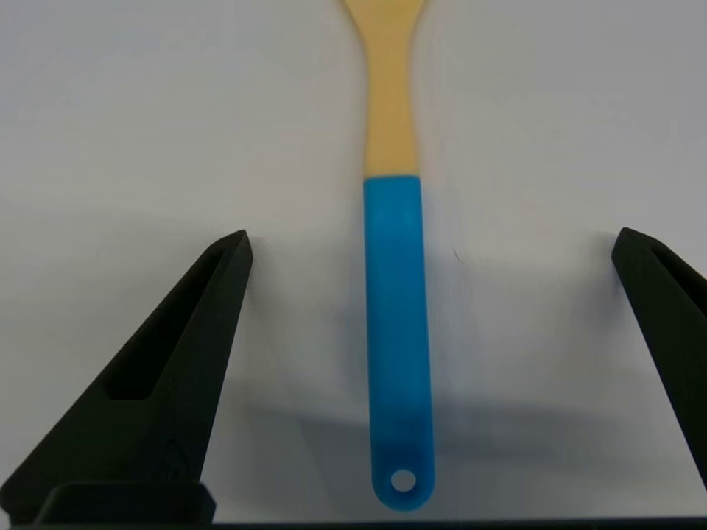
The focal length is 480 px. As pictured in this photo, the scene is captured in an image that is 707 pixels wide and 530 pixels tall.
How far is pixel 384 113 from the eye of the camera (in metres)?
0.117

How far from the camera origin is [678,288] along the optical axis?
8.3 centimetres

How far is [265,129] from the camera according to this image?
121 millimetres

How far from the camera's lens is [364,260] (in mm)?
116

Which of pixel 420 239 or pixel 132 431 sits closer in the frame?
pixel 132 431

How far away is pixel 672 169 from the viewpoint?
0.108 m

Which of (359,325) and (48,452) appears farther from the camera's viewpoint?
(359,325)

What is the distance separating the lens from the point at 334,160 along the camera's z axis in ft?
0.389

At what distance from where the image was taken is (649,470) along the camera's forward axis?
105 millimetres

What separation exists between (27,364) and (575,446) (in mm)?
134

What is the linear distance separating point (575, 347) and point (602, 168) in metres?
0.044

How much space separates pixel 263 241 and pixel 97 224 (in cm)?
4.2

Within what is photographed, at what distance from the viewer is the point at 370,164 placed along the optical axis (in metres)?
0.116

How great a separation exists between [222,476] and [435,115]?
10.2 cm

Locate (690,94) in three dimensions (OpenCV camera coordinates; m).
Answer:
(0.083, -0.042, 0.108)

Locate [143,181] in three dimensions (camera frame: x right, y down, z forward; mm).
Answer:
(-51, -21, 123)

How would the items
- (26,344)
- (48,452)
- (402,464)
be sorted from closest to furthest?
1. (48,452)
2. (402,464)
3. (26,344)

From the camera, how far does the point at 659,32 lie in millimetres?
110

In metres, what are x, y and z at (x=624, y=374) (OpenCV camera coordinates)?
(0.065, 0.026, 0.107)

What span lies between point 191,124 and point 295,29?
1.38 inches

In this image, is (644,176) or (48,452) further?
(644,176)

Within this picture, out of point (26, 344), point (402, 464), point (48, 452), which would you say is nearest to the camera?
point (48, 452)

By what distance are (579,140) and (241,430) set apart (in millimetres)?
108
